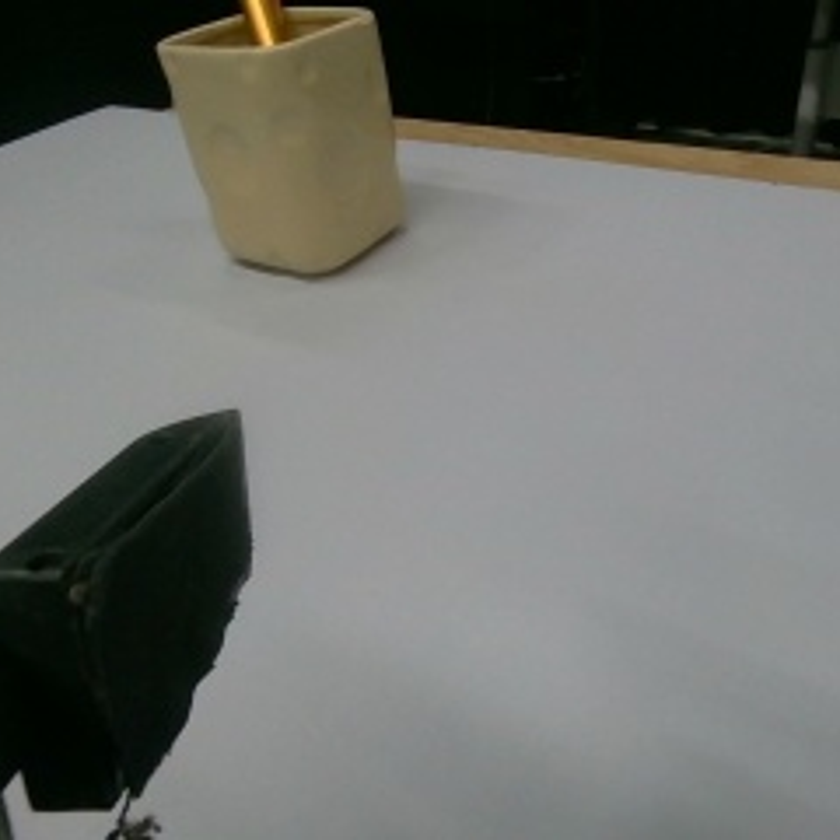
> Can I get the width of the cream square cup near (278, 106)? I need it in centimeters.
9.9 cm
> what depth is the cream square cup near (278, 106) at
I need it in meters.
0.329 m
